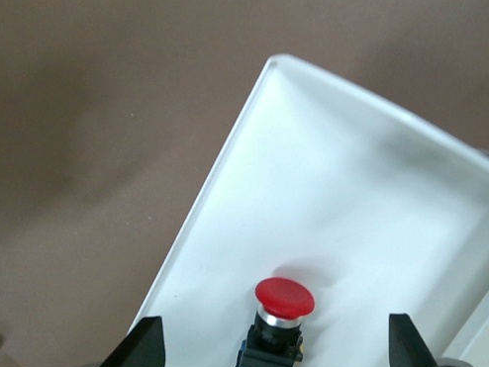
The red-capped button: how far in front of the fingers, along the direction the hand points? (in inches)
3 in
